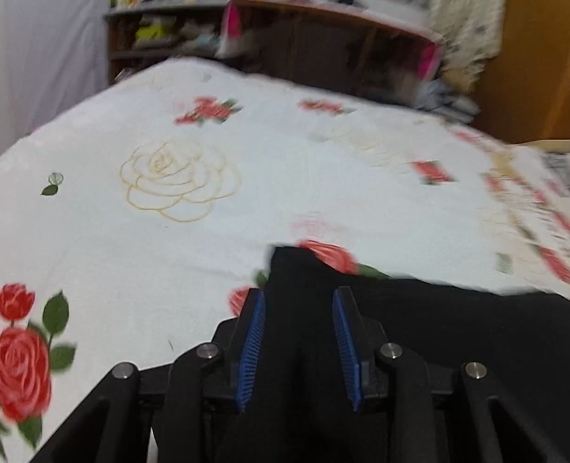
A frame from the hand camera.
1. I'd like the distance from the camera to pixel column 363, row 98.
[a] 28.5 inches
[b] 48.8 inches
b
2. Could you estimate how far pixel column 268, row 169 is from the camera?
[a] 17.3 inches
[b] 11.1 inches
a
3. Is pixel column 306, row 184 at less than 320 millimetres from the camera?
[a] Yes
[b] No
b
